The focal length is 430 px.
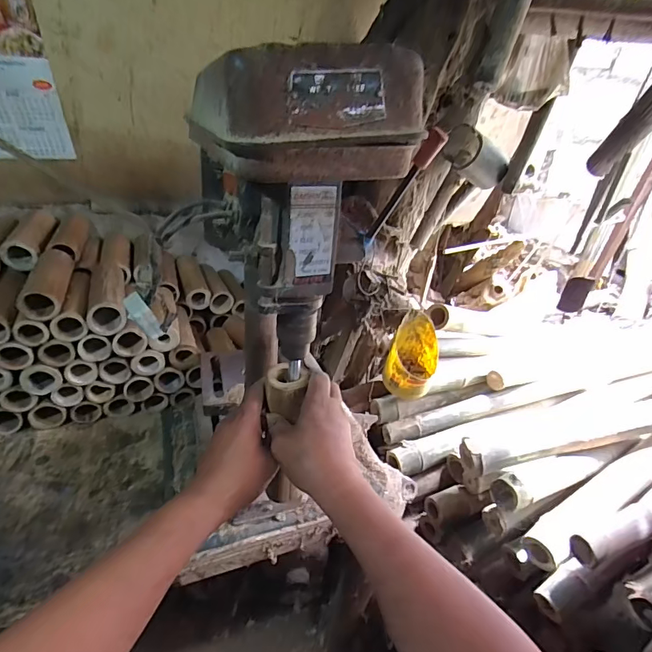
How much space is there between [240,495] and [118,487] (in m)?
0.38

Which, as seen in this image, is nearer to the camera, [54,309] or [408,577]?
[408,577]

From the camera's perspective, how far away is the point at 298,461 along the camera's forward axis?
1.346 ft

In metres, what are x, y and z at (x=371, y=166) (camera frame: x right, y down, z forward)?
(0.035, -0.121, 0.323)

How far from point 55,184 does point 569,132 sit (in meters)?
1.93

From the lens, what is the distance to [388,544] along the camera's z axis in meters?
0.35

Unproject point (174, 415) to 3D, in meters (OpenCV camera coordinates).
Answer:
(-0.293, 0.174, 0.827)

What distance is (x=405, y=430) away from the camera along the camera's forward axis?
92.3cm

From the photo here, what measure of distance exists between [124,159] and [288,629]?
1122mm

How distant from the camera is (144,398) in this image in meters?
0.81

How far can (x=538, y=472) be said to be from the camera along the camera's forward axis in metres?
0.86

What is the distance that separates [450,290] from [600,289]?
101.3cm

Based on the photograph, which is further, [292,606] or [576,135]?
[576,135]

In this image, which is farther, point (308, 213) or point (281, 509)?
point (281, 509)

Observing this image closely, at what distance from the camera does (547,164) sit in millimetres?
1937

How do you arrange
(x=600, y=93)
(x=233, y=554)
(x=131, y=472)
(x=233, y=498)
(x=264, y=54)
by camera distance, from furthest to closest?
(x=600, y=93), (x=131, y=472), (x=233, y=554), (x=233, y=498), (x=264, y=54)

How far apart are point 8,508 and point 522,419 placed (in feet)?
3.18

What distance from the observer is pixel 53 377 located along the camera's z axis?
0.72m

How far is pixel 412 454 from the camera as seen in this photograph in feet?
2.89

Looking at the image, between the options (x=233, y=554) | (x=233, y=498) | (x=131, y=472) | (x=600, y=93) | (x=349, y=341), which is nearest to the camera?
(x=233, y=498)

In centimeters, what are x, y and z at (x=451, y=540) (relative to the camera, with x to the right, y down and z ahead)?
(24.9, 42.4, 84.2)

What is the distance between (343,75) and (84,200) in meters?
0.87

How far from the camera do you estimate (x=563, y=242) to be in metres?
1.97
